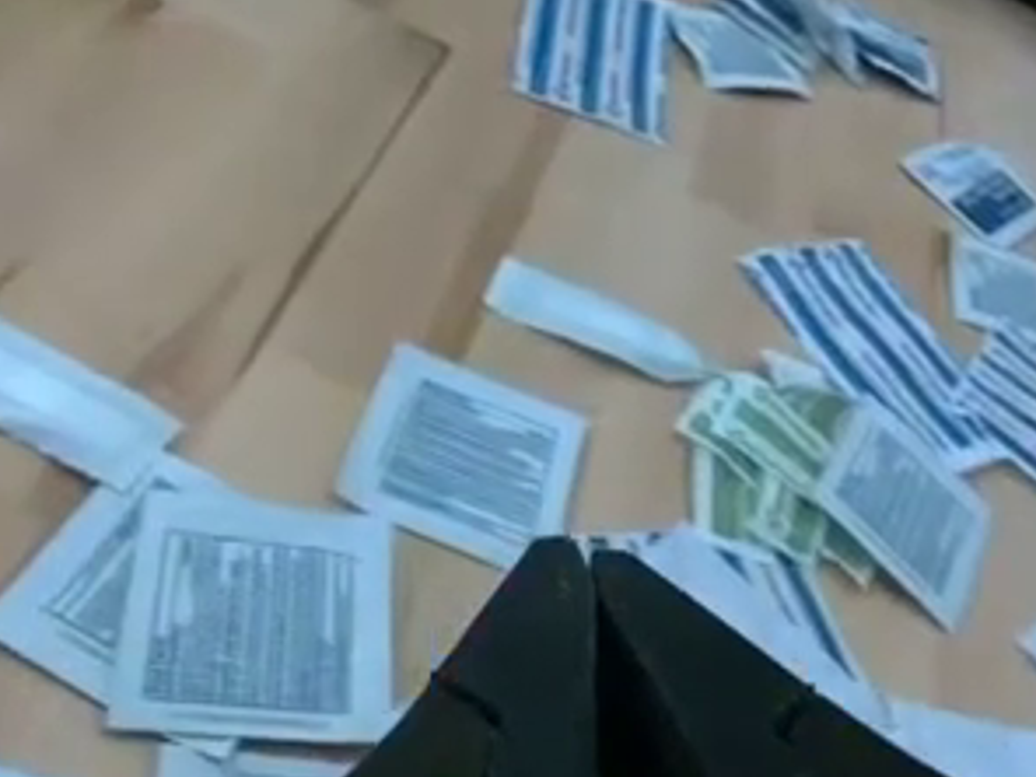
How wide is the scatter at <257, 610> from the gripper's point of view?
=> 0.050 meters
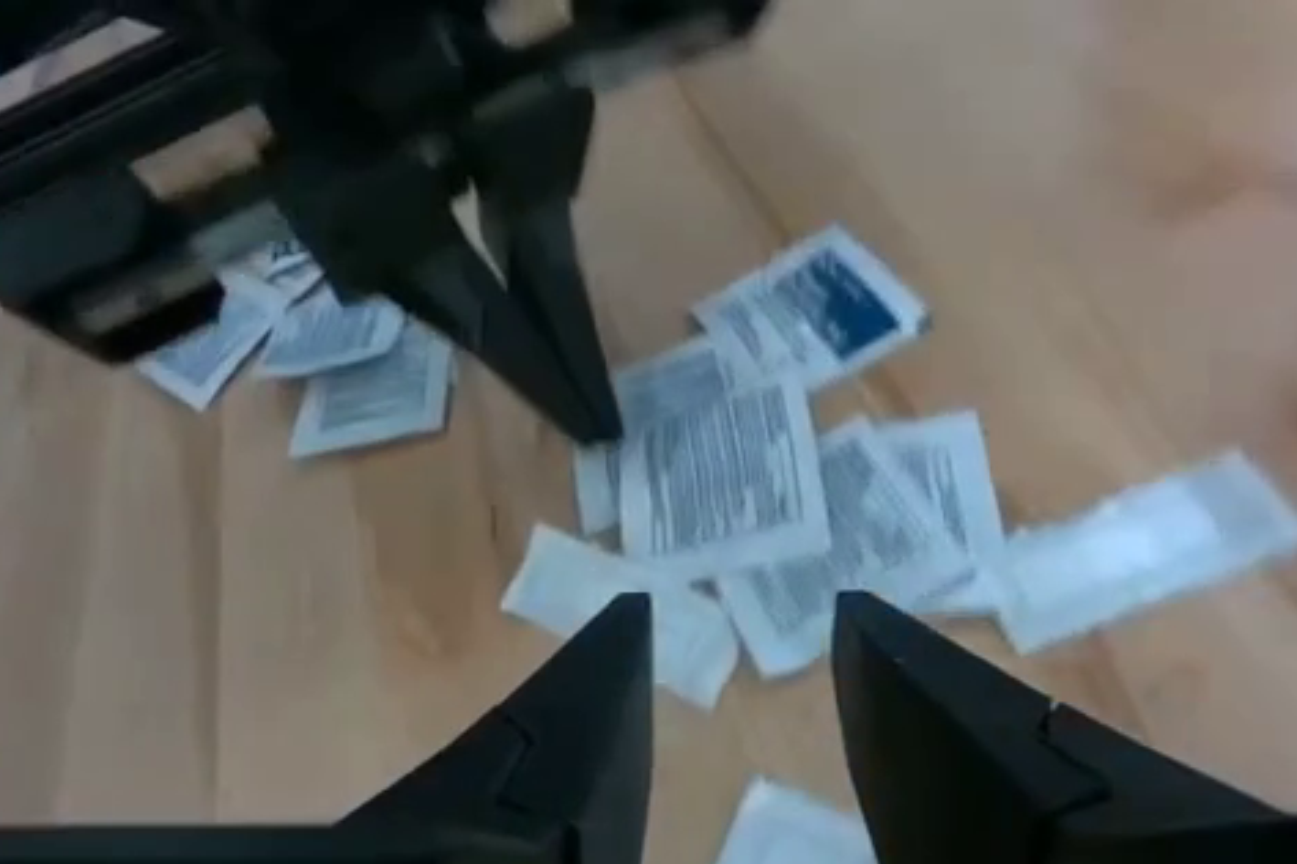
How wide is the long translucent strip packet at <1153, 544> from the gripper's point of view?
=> 0.024 meters
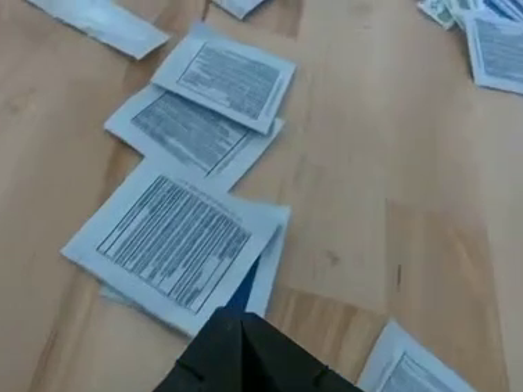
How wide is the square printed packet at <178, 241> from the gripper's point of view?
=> 0.050 meters
